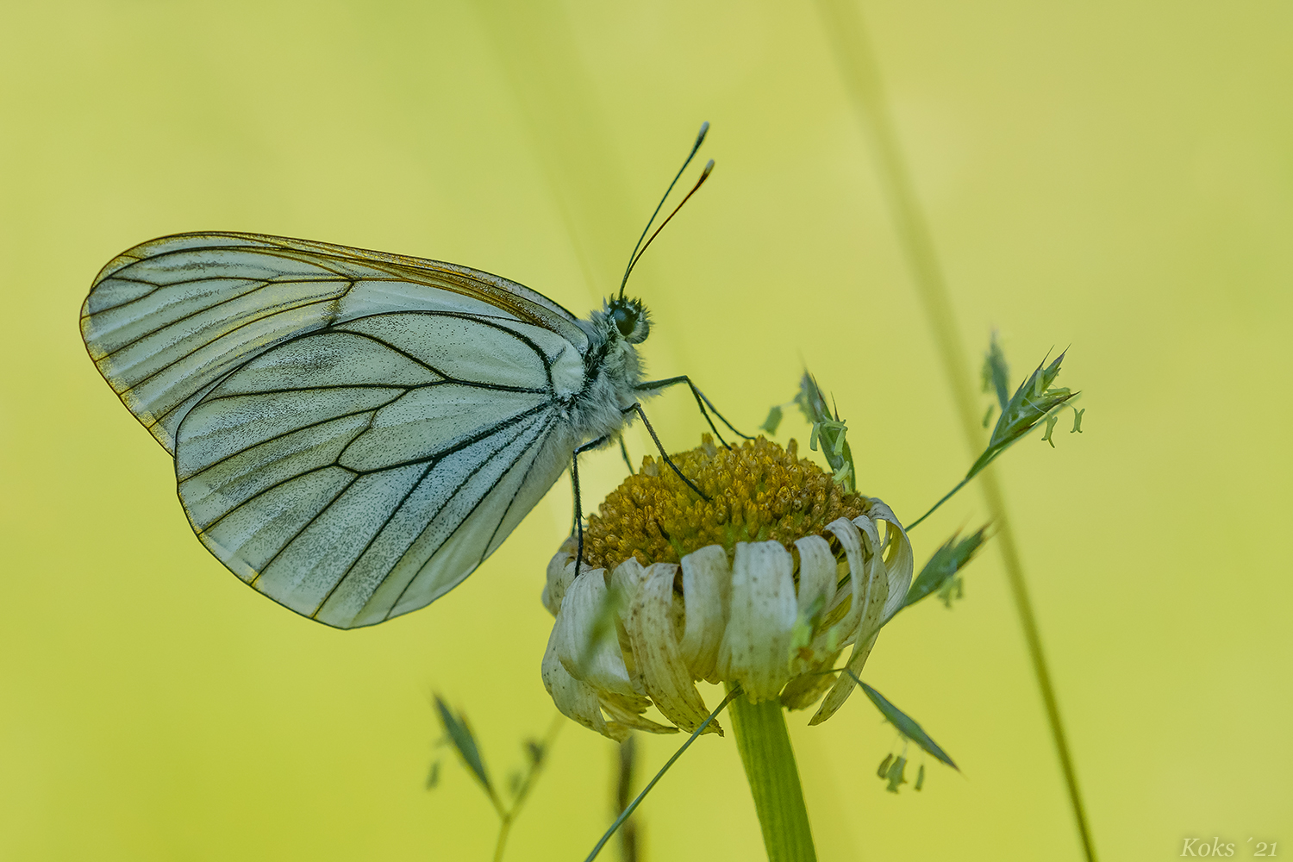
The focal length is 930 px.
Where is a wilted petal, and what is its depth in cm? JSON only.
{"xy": [664, 650], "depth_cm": 6.1}
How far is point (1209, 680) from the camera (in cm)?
8.2
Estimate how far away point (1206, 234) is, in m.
0.09
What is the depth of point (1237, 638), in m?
0.08
